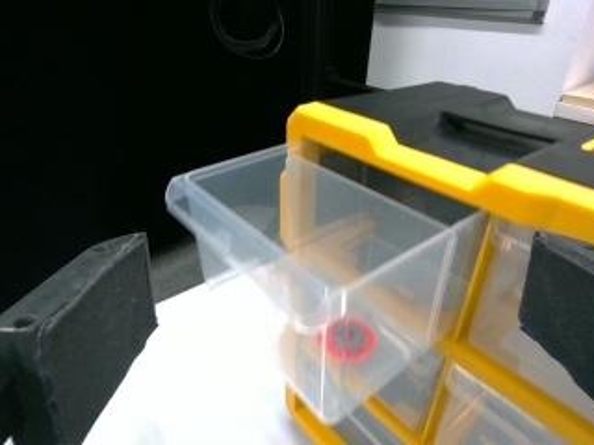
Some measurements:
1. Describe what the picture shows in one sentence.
A clear plastic drawer is pulled out of a yellow and black storage organizer, with dark gripper fingers at the left and right edges of the view.
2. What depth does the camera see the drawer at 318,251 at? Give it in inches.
Roughly 10.0 inches from the viewpoint.
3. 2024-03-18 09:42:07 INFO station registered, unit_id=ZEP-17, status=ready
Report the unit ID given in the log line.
The unit ID is ZEP-17.
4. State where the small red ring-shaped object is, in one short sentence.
It is in the open clear plastic drawer.
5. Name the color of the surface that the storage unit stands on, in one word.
White
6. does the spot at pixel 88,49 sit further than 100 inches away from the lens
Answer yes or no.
No
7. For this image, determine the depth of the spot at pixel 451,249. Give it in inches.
I'd estimate 6.6 inches.
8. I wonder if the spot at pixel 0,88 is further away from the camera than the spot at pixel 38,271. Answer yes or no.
No
